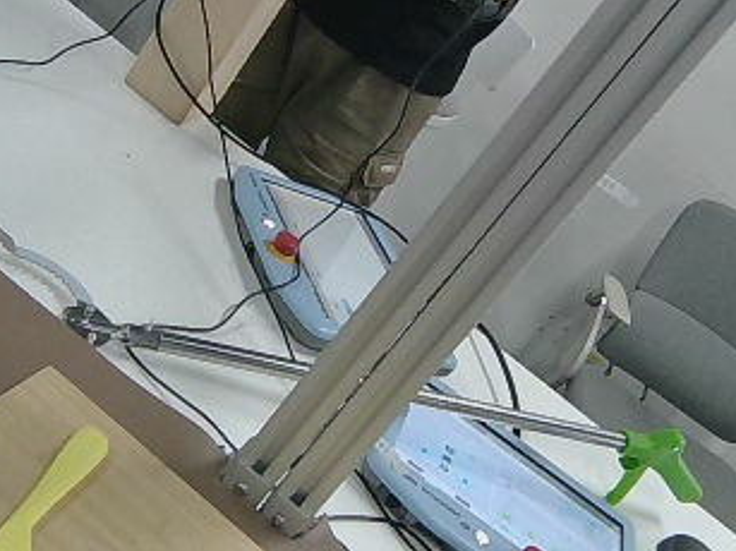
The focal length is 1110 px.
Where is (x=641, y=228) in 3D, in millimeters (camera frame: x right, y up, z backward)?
(636, 110, -2586)

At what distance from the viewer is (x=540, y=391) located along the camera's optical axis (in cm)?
141.8

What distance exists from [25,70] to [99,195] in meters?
0.214

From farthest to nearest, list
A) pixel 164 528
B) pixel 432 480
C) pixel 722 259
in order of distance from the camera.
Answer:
pixel 722 259
pixel 432 480
pixel 164 528

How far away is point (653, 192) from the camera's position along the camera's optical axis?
8.371ft

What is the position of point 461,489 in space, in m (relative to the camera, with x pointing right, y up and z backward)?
(0.088, -0.202, -1.068)

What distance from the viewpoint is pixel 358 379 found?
0.691 metres

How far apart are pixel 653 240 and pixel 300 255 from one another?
1548 millimetres

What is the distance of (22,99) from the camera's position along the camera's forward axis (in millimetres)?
1191

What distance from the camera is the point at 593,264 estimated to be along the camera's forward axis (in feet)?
8.680

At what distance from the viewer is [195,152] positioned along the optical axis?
1.346 metres

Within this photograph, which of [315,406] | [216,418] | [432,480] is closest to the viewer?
[315,406]

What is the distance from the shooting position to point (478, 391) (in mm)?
1288

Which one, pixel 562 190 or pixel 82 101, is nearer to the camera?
pixel 562 190

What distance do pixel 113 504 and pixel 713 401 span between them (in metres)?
1.964

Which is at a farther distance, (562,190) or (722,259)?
(722,259)

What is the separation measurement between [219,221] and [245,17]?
257 millimetres

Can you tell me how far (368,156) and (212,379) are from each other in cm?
79.9

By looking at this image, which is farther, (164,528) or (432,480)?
(432,480)

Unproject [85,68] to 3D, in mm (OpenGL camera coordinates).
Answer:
(-346, 253, -1337)

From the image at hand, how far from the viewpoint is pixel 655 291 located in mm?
2426

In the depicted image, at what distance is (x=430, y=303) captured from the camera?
0.663 meters

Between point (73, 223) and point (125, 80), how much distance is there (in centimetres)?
36.5
